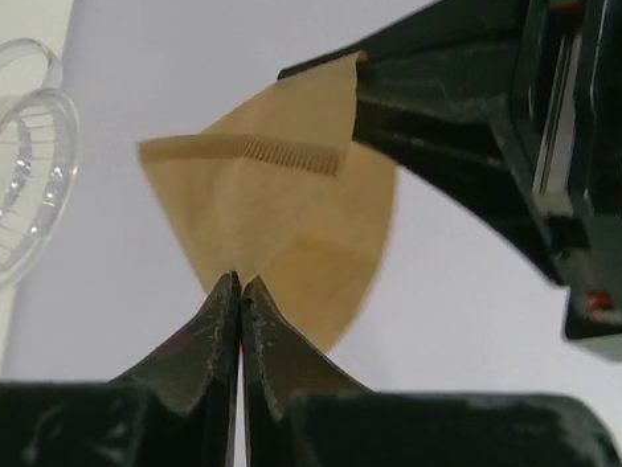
Question: remaining TCP advance to the brown coffee filter @ (270, 193) in centimetres?
Answer: 2.3 centimeters

Question: teleop check: sideways distance from claw to the brown coffee filter @ (270, 193) in centimetres?
Answer: 0.9 centimeters to the right

